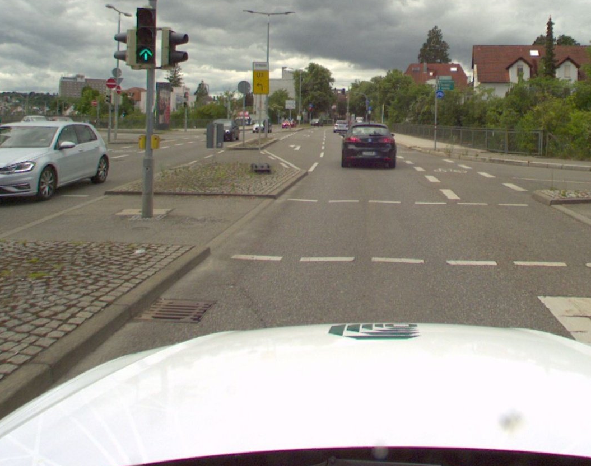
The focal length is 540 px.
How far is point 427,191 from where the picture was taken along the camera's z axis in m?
11.4

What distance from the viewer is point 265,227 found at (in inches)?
310

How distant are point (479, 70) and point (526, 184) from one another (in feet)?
186

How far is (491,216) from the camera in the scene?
833cm

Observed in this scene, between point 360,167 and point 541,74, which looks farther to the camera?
point 541,74

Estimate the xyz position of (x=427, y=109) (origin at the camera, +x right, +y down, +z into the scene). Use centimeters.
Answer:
(1484, -1337, 5780)

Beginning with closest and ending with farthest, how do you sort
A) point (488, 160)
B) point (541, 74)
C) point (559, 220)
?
point (559, 220) → point (488, 160) → point (541, 74)

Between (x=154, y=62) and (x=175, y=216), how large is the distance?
2.26m

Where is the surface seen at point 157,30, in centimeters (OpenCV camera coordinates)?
(-201, -296, 797)

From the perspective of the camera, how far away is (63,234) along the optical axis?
24.4ft

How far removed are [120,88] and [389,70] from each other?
40629 millimetres

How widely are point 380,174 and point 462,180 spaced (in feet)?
7.76

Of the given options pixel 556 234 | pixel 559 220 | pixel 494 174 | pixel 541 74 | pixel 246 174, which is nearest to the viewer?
pixel 556 234

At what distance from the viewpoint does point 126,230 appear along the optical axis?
7568 millimetres

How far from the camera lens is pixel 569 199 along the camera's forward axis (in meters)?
9.37

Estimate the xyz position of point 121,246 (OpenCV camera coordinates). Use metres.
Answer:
(-1.82, 0.09, 6.33)

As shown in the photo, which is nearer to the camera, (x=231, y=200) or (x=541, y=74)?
(x=231, y=200)

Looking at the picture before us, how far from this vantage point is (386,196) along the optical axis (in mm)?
10628

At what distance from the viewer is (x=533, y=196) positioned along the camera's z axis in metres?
10.3

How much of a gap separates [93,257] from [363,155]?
11.2 meters

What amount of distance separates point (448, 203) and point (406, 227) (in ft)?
7.94

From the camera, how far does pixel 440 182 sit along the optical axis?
12938 mm

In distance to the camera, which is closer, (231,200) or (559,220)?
(559,220)
